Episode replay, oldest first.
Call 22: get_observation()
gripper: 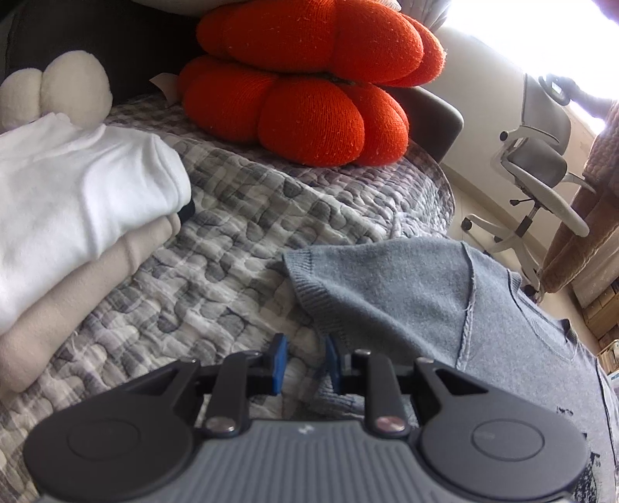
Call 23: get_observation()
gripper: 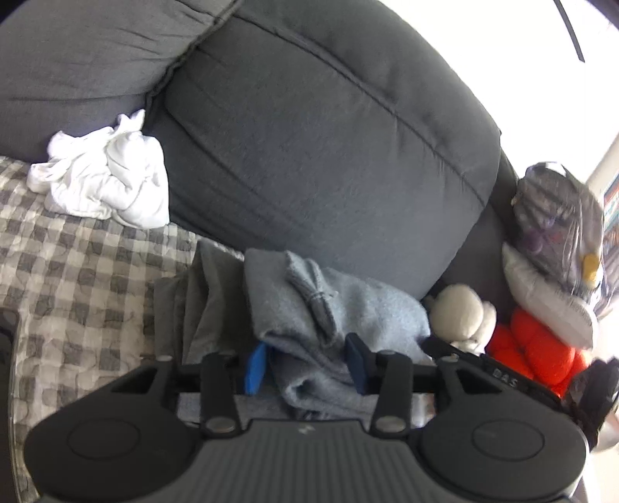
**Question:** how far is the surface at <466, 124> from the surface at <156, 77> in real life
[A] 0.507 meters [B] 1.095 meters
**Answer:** [A]

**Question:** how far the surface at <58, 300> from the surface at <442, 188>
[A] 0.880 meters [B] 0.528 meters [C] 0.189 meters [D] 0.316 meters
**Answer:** [B]

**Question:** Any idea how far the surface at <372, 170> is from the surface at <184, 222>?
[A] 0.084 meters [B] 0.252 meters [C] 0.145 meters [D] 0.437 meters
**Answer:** [B]

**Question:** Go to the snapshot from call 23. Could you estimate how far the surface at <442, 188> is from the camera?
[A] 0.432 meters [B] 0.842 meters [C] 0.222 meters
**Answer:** [A]

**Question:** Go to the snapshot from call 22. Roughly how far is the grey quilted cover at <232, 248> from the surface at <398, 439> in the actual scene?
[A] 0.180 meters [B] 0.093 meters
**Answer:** [A]

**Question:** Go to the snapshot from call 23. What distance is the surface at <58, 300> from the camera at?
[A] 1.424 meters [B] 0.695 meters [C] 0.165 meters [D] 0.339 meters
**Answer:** [C]

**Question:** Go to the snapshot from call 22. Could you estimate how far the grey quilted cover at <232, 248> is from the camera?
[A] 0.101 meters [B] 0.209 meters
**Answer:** [B]

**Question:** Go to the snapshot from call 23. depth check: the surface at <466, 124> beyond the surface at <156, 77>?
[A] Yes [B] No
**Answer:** [A]

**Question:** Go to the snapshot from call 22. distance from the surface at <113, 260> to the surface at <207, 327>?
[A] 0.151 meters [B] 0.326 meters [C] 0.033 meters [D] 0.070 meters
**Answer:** [D]

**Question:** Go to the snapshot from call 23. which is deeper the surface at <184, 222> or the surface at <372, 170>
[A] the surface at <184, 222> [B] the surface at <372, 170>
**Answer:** [B]

